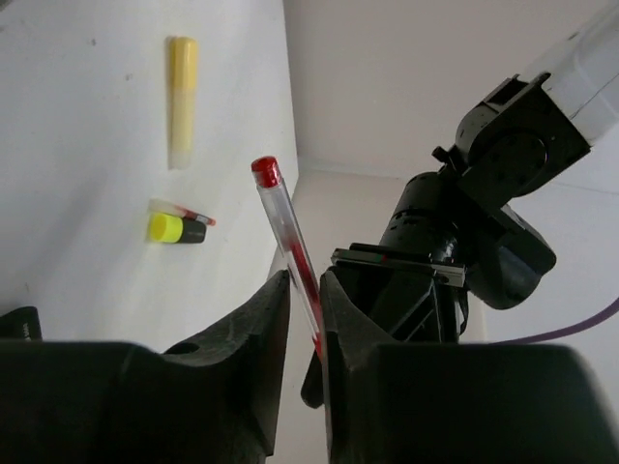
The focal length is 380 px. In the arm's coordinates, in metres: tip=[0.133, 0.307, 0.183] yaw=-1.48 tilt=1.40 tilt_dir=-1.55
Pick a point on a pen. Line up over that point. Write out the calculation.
Pen: pixel (281, 217)
Spot straight below the gripper: (303, 277)
Error right in the picture ≈ 0.005 m (as if seen from straight overhead; perspective puts the point's pixel left of the landing spot)
Error up in the picture ≈ 0.031 m
Picture right, in the arm's axes = (cos(yaw), sin(yaw)) = (cos(-1.48), sin(-1.48)) = (0.091, -0.996)
Picture up, in the arm's axes = (-sin(yaw), cos(yaw)) = (0.996, 0.091)
Move = error right · picture right + error up · picture up = 0.005 · (0.091, -0.996) + 0.031 · (0.996, 0.091) = (0.031, -0.002) m
New position = tip + move = (0.133, 0.307) + (0.031, -0.002) = (0.164, 0.305) m
Distance to move = √(0.031² + (-0.002)²) = 0.031 m
Lined up already (within 0.02 m)? 0.031 ≥ 0.02, so no
